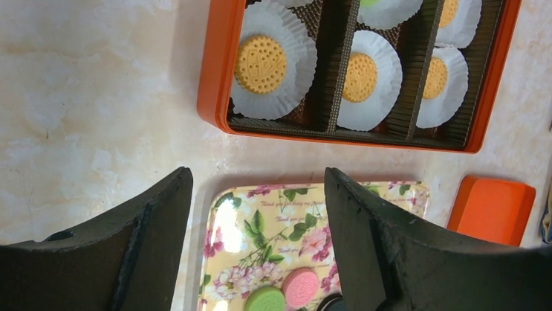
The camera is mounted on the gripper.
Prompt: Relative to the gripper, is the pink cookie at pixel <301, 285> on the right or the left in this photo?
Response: right

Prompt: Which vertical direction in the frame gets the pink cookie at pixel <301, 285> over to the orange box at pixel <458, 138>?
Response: up

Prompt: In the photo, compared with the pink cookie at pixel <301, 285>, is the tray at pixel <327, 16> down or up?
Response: up

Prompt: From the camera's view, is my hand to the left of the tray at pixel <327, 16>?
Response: yes

